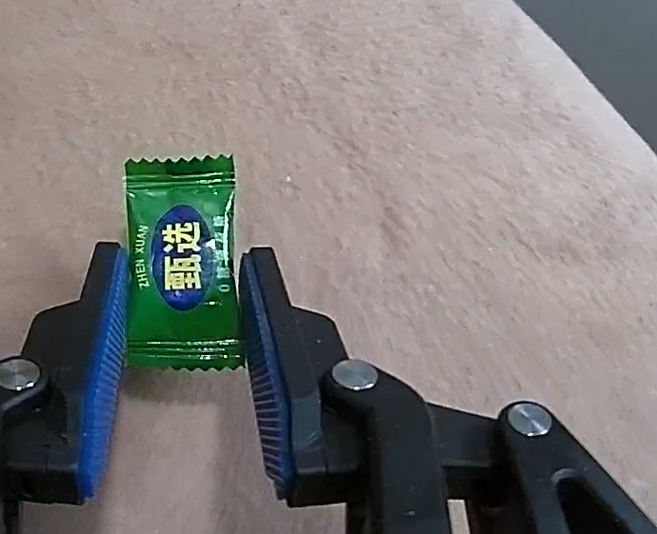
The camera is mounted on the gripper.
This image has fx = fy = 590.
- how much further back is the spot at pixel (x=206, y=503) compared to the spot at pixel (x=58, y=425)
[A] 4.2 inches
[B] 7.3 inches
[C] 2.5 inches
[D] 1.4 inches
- C
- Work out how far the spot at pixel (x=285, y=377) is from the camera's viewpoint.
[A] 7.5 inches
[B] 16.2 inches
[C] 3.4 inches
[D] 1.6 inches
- C
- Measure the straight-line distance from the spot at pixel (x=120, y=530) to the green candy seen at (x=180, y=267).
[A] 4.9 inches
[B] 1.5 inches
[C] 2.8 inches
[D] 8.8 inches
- C
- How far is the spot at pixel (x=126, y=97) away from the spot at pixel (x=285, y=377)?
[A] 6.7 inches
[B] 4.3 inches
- B
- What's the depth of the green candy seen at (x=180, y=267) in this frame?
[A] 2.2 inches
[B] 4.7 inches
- B
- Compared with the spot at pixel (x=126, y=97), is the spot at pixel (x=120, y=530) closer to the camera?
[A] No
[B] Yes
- B
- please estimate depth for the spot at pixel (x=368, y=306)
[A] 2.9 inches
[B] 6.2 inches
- B
